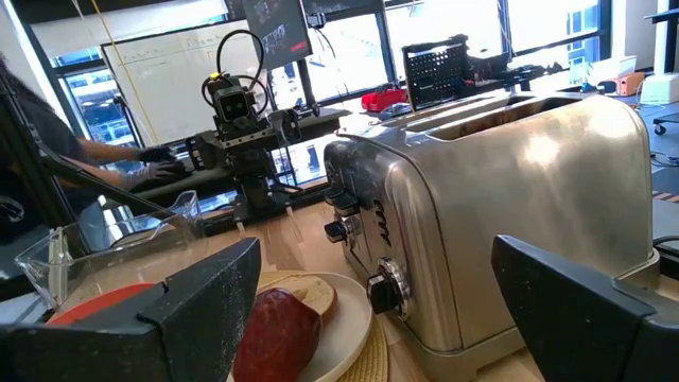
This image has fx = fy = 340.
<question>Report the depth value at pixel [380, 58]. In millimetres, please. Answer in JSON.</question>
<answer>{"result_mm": 3648}</answer>
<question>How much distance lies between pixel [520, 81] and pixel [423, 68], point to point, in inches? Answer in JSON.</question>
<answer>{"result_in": 38.6}</answer>
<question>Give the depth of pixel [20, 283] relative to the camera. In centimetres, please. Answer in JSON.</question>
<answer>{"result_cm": 69.7}</answer>
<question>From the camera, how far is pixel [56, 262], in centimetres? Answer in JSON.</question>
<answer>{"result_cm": 59.3}</answer>
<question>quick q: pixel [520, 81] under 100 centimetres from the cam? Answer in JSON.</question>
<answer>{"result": false}</answer>
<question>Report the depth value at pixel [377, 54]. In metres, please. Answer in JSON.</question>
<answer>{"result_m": 3.630}</answer>
